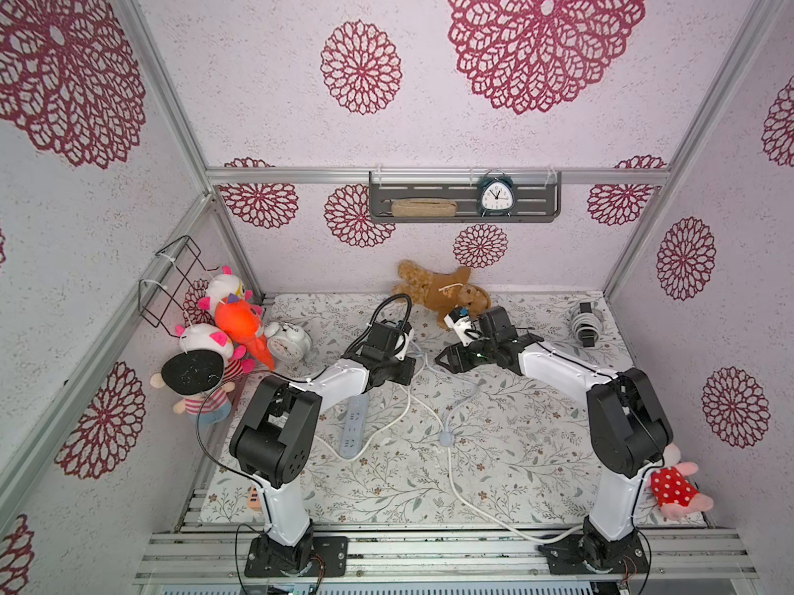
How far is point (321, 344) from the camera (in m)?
1.110
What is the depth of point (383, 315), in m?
1.188
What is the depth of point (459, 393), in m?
1.006
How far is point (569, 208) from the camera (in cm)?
104.7
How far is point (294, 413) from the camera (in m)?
0.505
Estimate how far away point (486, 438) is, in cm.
92.4
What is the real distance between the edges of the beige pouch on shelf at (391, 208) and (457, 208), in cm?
16.1
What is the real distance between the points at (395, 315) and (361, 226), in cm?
29.2
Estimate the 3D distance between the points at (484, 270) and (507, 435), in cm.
55.0
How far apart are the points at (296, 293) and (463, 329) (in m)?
0.661
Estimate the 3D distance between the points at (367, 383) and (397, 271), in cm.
55.1
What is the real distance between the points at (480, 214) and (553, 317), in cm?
45.2
